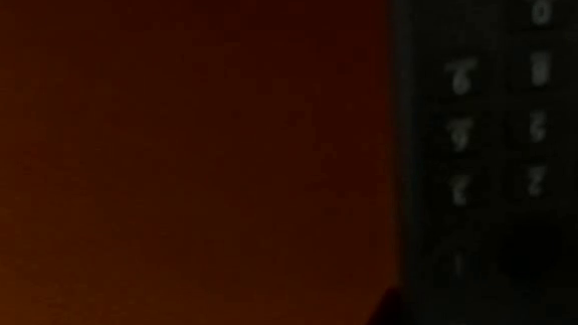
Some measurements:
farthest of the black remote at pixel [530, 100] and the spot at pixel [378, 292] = The spot at pixel [378, 292].
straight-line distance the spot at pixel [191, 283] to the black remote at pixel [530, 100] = 0.183 meters.
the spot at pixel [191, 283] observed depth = 0.275 meters.
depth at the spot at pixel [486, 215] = 0.123 meters.
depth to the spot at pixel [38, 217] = 0.275 meters.
